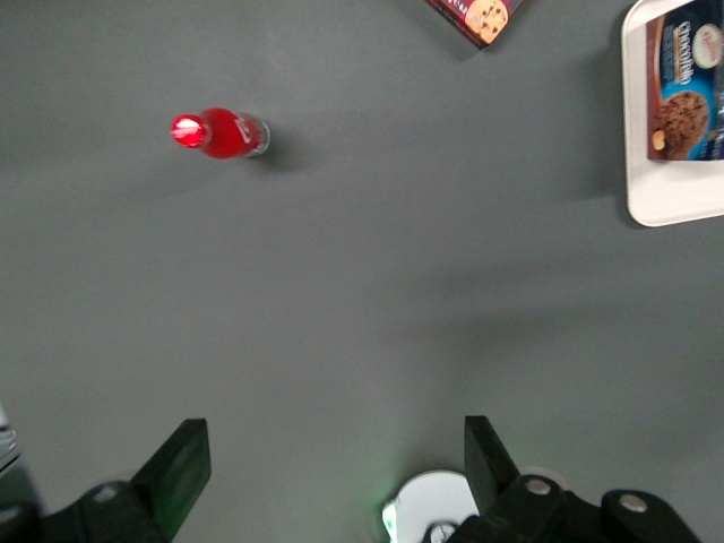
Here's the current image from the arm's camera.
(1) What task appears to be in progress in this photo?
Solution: Sorting or picking up grocery items
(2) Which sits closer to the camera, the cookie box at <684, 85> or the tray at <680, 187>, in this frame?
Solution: cookie box
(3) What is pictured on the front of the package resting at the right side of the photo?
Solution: It shows a dark brown cookie against a blue background.
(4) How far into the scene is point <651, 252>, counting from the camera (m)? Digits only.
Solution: 0.583
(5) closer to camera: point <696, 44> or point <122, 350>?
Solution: point <696, 44>
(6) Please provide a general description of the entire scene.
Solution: A plain grey surface is viewed from above, with a small red bottle at the upper left and a red package showing a cookie partly visible at the top edge. At the upper right, a white tray holds a dark blue and brown cookie package. Black gripper fingers extend into view along the bottom edge, near a partly visible white object.
